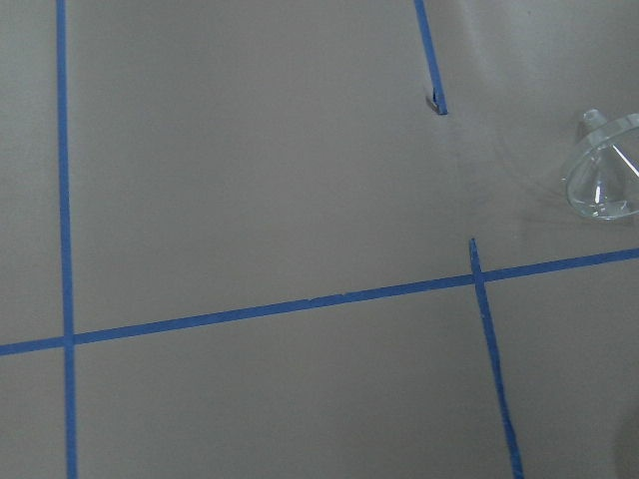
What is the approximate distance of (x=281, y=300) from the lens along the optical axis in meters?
0.455

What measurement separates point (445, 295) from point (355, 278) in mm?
89

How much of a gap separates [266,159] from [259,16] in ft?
0.555

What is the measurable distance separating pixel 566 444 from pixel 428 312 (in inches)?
6.73

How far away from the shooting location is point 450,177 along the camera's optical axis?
479 millimetres

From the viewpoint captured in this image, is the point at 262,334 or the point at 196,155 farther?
the point at 196,155

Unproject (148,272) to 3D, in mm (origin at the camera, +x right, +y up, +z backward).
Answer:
(-171, -31, -462)

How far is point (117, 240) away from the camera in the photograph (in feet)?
1.538

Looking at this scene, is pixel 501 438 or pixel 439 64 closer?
pixel 501 438

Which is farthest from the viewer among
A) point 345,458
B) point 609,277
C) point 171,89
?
point 171,89

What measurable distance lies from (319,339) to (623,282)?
1.000ft

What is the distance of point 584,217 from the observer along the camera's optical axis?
47.0 cm

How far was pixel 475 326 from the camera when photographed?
448 mm

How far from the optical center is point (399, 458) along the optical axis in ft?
1.396

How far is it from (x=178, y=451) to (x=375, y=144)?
357 millimetres

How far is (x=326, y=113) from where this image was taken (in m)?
0.494

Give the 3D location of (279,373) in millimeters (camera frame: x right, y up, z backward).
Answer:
(-39, -125, -442)

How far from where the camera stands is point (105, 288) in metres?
0.460

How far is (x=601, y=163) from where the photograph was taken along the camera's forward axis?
481mm

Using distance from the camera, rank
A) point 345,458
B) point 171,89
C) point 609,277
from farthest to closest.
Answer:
point 171,89
point 609,277
point 345,458

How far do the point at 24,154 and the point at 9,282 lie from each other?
0.136 metres

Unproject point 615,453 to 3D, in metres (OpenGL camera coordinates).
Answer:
(0.272, -0.194, -0.424)

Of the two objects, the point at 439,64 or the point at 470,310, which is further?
the point at 439,64
